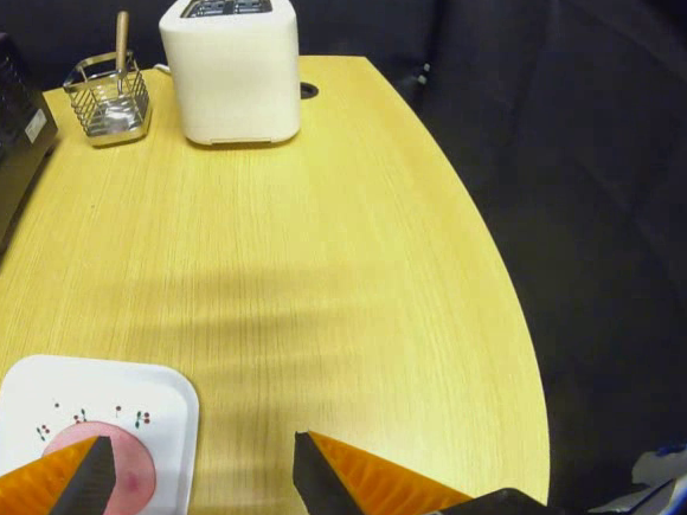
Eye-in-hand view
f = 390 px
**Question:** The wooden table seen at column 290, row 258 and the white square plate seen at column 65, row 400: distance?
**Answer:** The distance separating the wooden table seen at column 290, row 258 and the white square plate seen at column 65, row 400 is roughly 0.210 meters.

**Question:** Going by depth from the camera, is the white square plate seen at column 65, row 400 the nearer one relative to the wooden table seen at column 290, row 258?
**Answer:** yes

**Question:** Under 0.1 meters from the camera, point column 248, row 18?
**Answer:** no

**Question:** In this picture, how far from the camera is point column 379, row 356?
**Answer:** From the viewpoint of this photo, point column 379, row 356 is 0.263 meters away.

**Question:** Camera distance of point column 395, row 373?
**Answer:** The photo places point column 395, row 373 at a depth of 0.258 meters.

